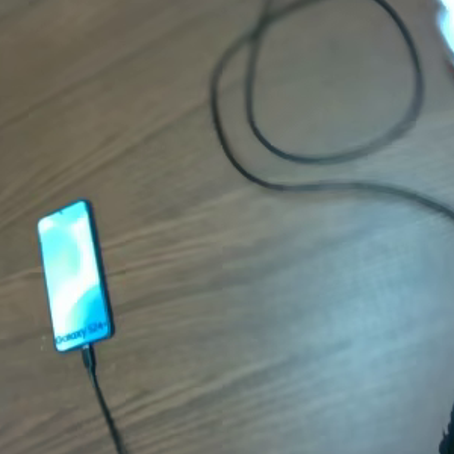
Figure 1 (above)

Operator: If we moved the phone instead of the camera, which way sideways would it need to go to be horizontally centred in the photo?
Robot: right
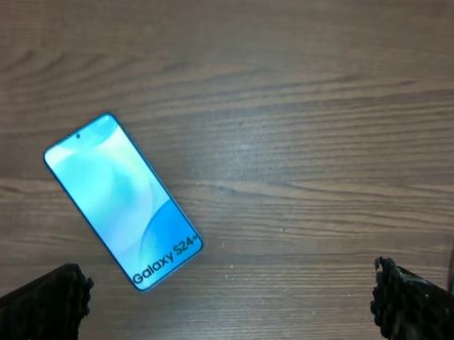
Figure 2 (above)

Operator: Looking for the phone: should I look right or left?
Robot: left
